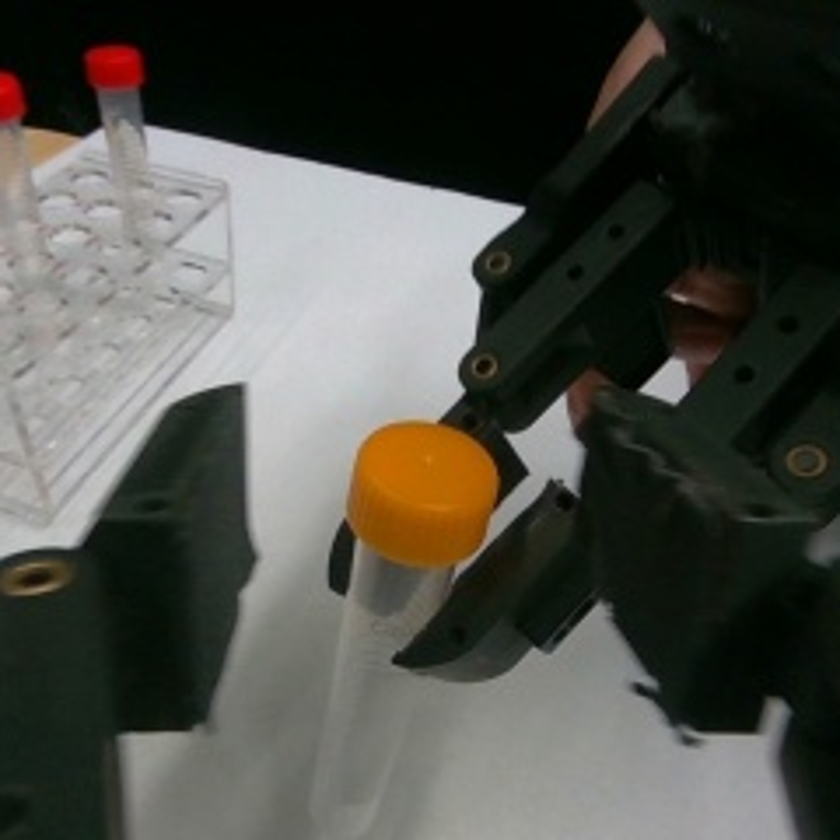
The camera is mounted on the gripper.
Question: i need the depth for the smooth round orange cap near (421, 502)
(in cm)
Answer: 10.3

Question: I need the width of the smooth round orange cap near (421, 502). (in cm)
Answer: 1.9

